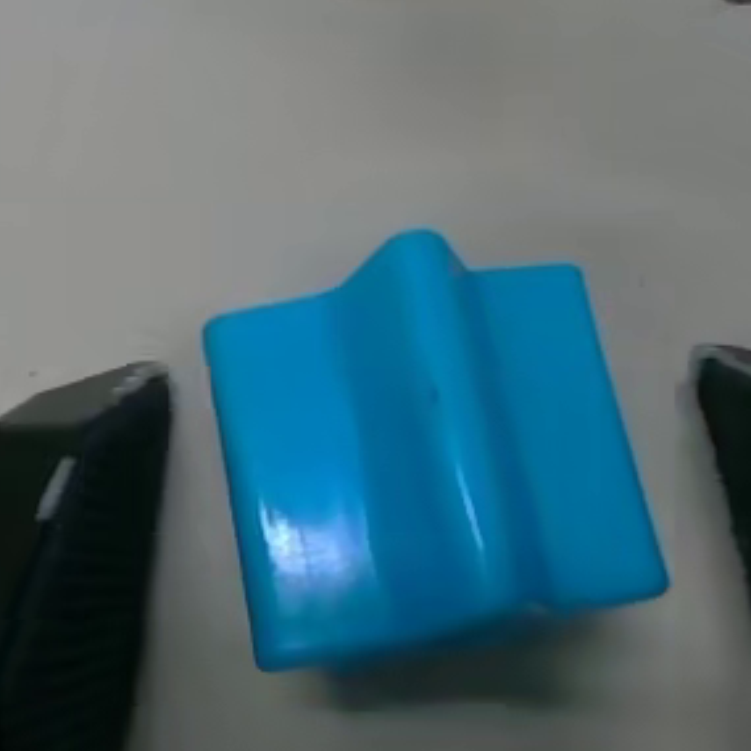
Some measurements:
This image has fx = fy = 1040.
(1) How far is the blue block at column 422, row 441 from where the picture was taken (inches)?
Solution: 3
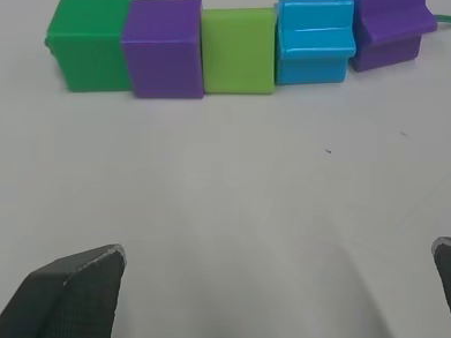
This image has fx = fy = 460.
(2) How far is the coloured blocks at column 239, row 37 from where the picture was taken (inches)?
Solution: 7
